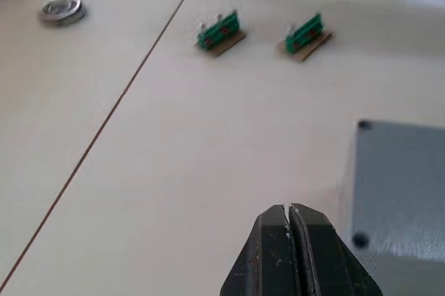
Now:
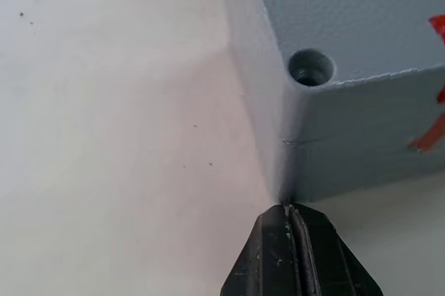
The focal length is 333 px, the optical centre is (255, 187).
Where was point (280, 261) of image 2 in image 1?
on the gripper
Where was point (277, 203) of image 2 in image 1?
on the gripper
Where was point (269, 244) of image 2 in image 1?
on the gripper
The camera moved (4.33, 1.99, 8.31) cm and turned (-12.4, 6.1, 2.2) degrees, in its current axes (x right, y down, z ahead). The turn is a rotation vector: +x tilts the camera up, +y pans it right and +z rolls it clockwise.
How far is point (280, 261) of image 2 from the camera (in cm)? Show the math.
Match in image 1: it moves with the camera, so can't triangulate
Depth by eye: about 6.8 cm
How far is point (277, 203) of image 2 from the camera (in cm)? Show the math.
Match in image 1: it moves with the camera, so can't triangulate
Depth by eye: about 9.2 cm
